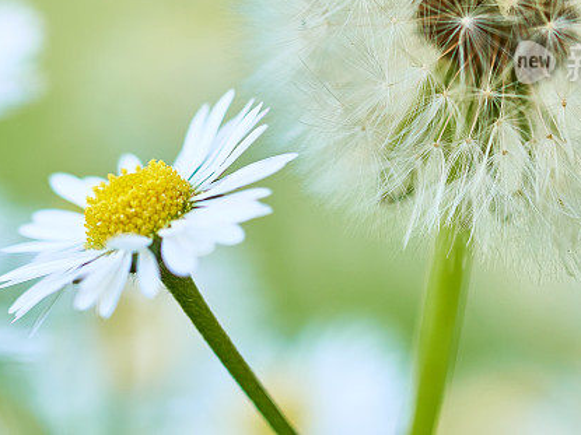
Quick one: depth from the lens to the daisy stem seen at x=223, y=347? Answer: Depth: 14 centimeters.
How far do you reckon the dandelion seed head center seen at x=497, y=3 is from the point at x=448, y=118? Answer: I'd say 1 centimeter.
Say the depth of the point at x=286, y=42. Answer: Roughly 17 centimeters.
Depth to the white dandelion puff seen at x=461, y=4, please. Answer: Maybe 16 centimeters.
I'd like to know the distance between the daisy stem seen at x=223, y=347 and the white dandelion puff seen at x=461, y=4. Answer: Looks like 4 centimeters.
